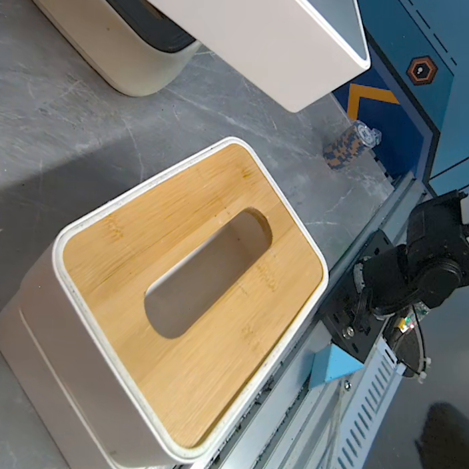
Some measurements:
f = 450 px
**Question:** Width of the bamboo-lidded tissue box please. Report lengths in centimetres.
**Answer:** 12.4 cm

**Question:** how long is the bamboo-lidded tissue box
Report lengths in centimetres.
**Answer:** 20.7 cm

